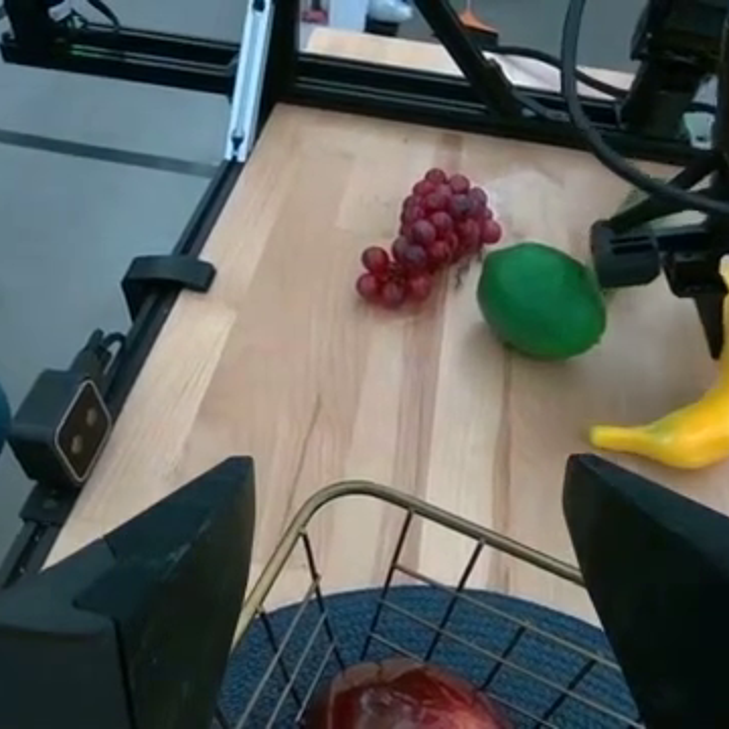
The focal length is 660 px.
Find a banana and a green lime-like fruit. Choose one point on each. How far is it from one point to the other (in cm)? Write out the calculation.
Banana: at (709, 428), depth ≈ 37.5 cm
Green lime-like fruit: at (537, 290), depth ≈ 40.3 cm
Difference across the image ≈ 12.3 cm
Depth difference = 40.3 - 37.5 = 2.8 cm
Straight-line distance = √(difference across the image² + depth difference²) = √(12.3² + 2.8²) = 12.6 cm
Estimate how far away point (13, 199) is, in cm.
182.3
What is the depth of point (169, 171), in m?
1.96
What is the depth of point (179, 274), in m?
0.46
